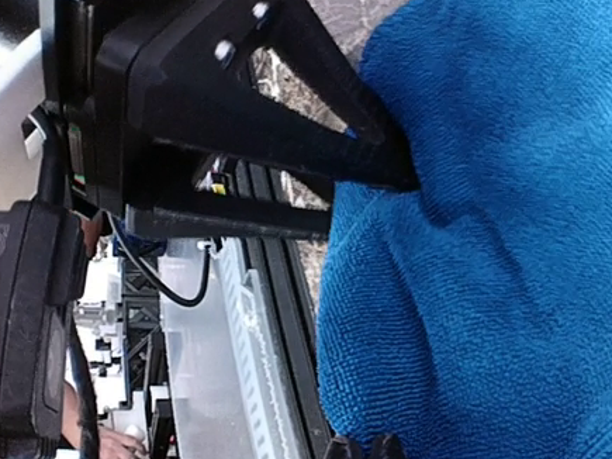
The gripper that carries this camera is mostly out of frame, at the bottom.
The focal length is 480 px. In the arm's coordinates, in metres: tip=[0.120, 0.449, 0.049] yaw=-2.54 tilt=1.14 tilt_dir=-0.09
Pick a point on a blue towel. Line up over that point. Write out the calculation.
Blue towel: pixel (580, 323)
Where the gripper would land: (364, 455)
Gap right in the image ≈ 0.034 m
Gap up in the image ≈ 0.028 m
Image right, in the arm's axes = (cos(yaw), sin(yaw)) = (cos(-2.54), sin(-2.54)) = (-0.824, -0.566)
Image up, in the arm's axes = (-sin(yaw), cos(yaw)) = (0.566, -0.824)
Move = gap right × image right + gap up × image up = 0.034 × (-0.824, -0.566) + 0.028 × (0.566, -0.824) = (-0.012, -0.042) m
Target = tip + move = (0.120, 0.449) + (-0.012, -0.042) = (0.108, 0.407) m
Distance to move = √((-0.012)² + (-0.042)²) = 0.044 m
Lined up before moving (within 0.02 m)? 0.044 ≥ 0.02, so no
